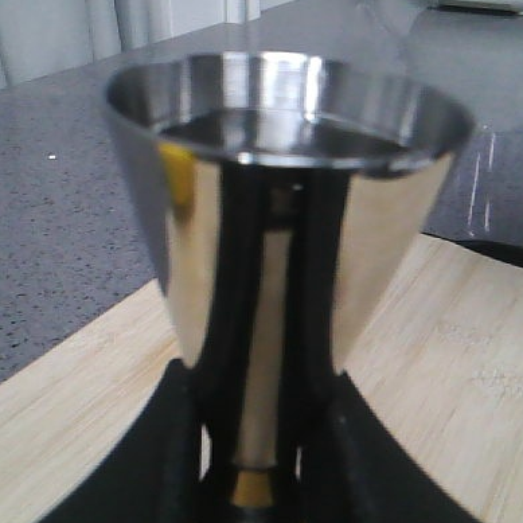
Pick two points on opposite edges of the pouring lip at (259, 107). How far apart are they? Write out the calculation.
Physical size ≈ 5.0 cm
Edge pixels: (103, 96), (473, 124)
Size in pixels = √((473 - 103)² + (124 - 96)²) = 371 px
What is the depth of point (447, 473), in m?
0.200
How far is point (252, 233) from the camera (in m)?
0.068
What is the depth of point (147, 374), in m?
0.238
